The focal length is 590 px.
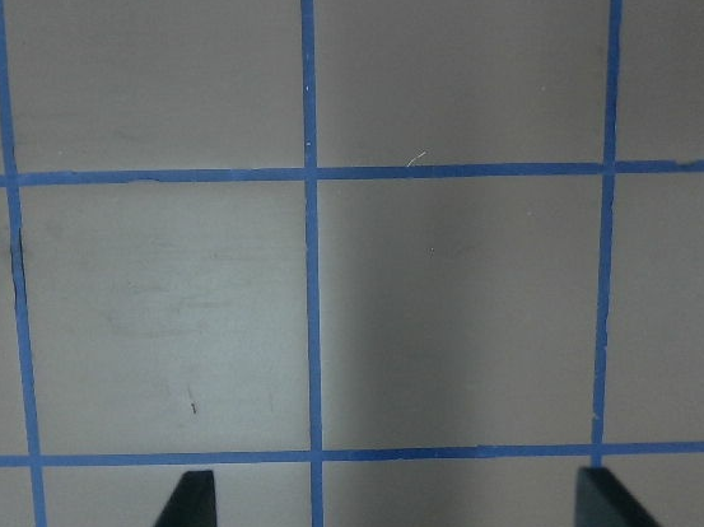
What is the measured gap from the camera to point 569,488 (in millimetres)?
508

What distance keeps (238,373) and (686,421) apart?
0.383 metres

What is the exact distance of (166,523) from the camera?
0.118m

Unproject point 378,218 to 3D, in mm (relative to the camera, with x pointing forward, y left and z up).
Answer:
(478, -22, 37)

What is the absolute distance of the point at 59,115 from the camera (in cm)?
46.5

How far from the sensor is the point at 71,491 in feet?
1.648

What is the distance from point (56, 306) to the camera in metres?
0.483

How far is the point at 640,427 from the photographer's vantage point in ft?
1.648

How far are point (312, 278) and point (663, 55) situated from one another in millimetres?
330

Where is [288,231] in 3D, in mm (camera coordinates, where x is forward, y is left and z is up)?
(478, 52, 26)

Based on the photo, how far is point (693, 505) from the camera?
51.2 cm

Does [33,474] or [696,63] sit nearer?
[696,63]

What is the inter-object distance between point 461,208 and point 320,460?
24.4 cm

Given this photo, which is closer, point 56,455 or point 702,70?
point 702,70

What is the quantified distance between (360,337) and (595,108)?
263 millimetres

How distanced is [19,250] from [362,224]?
280 millimetres

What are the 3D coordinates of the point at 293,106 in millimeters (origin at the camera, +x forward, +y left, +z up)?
(467, 46, 125)

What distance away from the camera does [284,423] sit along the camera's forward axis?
0.498 meters

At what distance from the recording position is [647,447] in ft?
1.655

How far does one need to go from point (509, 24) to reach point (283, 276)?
0.268 m

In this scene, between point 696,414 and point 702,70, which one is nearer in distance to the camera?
point 702,70
